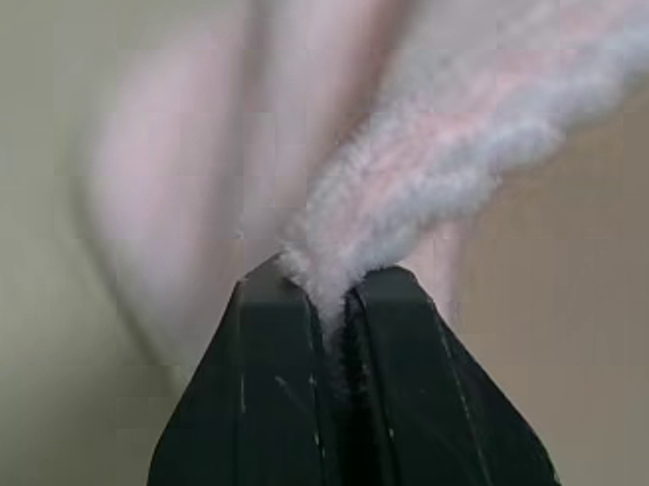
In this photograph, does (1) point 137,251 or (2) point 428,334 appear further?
(1) point 137,251

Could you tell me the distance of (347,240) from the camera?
0.086 metres

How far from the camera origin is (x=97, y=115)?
0.826 ft

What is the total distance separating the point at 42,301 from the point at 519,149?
16.0 centimetres

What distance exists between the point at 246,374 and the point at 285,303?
1.1cm

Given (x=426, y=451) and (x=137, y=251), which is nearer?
(x=426, y=451)

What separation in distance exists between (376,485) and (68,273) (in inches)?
6.68

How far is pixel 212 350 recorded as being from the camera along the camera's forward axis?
2.99 inches

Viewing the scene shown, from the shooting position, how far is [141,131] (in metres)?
0.229

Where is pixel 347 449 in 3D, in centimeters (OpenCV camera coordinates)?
(0.2, 1.9, 7.4)

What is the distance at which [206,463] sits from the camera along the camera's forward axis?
0.064 m

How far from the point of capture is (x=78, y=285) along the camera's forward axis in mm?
214

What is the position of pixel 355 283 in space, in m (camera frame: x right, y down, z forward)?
(0.003, 0.004, 0.084)

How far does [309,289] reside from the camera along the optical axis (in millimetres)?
83

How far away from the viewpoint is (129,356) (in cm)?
19.7

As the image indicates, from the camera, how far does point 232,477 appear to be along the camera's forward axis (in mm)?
63

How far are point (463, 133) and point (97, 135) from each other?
180 millimetres

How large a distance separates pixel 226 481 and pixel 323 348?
0.80 inches

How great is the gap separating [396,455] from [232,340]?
2.0cm

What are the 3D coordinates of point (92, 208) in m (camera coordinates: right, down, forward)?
(-0.069, -0.010, 0.228)
